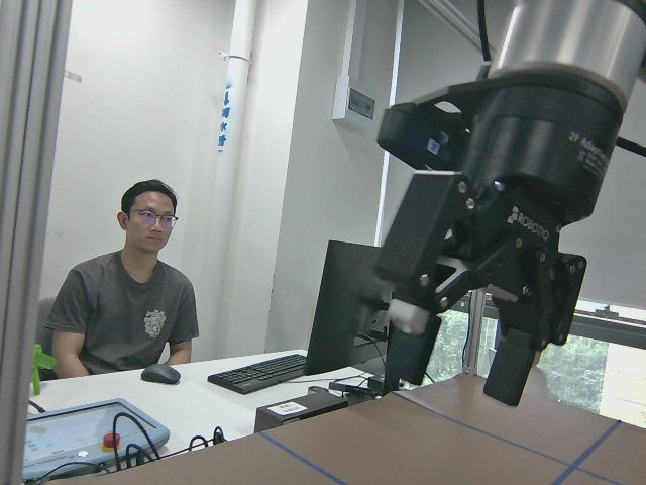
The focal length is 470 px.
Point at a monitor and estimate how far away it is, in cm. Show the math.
Location: (348, 335)
Endpoints: (344, 366), (360, 245)
Apparent size = √((360 - 344)² + (366 - 245)²) = 122 px
Real size ≈ 30.8 cm
Depth = focal length · real size / apparent size = 470 · 30.8 / 122 = 118.7 cm
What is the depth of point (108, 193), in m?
2.279
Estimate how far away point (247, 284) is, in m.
2.466
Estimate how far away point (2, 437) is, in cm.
46.6
